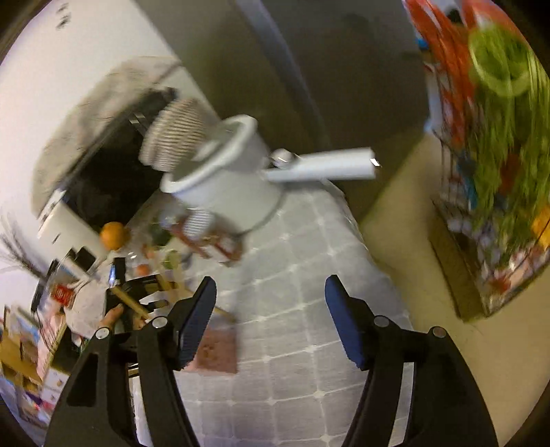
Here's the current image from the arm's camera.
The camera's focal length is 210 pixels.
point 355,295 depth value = 11.0in
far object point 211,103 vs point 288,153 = Point 211,103
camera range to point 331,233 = 14.2in
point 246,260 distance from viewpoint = 16.5in
